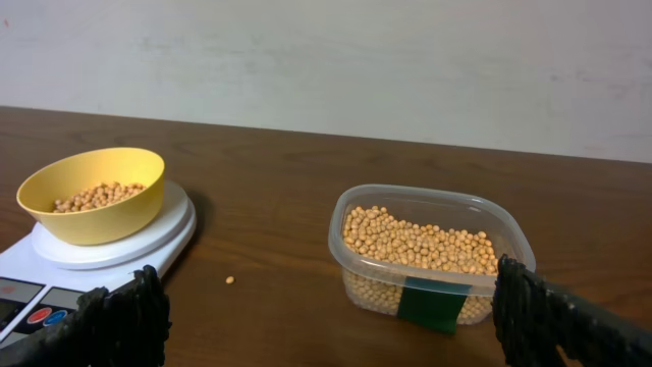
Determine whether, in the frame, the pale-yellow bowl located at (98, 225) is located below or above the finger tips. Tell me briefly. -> The pale-yellow bowl located at (98, 225) appears above the finger tips in the frame.
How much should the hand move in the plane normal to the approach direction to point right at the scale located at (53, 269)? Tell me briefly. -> It's 239mm left and 120mm down in the gripper's frame.
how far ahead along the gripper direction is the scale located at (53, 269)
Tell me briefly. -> 158mm or so.
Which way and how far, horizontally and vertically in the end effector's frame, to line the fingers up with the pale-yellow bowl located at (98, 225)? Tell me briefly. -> It's 191mm left and 78mm down in the gripper's frame.
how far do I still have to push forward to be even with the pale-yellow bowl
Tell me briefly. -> Still 164mm.
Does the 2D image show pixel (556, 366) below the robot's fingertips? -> Yes.
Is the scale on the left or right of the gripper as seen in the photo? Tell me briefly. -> left
